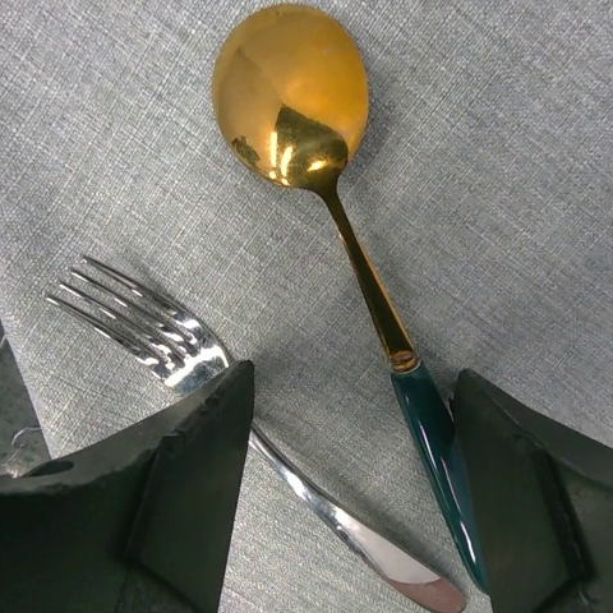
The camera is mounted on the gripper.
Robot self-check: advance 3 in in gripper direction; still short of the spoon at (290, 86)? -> No
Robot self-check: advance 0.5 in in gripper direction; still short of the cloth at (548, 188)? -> Yes
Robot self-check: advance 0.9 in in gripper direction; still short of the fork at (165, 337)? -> No
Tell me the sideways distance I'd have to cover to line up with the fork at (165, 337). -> Left 5.5 cm
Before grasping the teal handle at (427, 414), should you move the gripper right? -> Yes
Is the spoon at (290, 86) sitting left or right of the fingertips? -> Left
